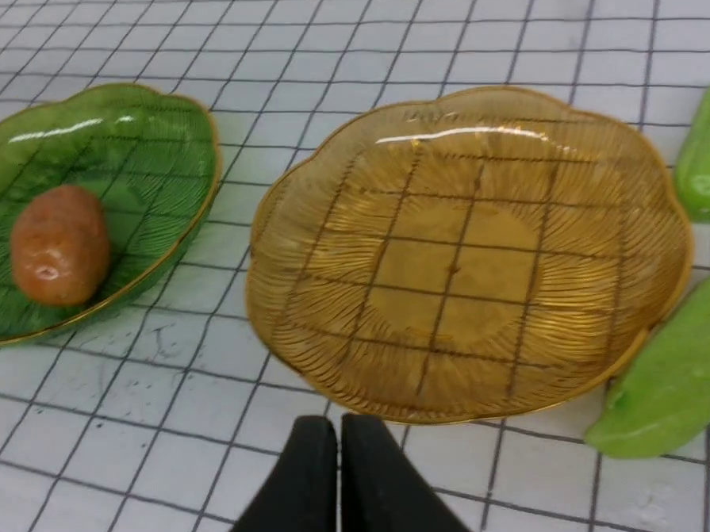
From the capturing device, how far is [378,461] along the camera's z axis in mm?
97

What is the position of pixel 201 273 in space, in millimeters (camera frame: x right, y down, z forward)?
(-106, 5, 490)

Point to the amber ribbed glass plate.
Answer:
[473,261]

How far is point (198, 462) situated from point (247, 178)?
22.9 cm

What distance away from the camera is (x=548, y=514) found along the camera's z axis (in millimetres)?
344

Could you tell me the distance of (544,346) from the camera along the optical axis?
1.310ft

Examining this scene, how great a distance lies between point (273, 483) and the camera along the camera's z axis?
9.1 cm

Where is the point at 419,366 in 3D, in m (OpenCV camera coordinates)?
(0.036, 0.057, 0.406)

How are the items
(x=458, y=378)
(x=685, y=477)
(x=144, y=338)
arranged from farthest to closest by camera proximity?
1. (x=144, y=338)
2. (x=458, y=378)
3. (x=685, y=477)

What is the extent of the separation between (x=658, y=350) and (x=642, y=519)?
0.255 feet

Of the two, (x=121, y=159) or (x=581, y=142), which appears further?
(x=121, y=159)

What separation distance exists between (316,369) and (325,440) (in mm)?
304

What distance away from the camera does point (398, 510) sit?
0.277 feet

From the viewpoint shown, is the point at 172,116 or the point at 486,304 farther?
the point at 172,116

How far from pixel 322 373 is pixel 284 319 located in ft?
0.159

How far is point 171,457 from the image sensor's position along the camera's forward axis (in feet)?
1.323

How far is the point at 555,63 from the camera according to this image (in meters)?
0.554

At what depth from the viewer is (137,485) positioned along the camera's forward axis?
1.299 ft
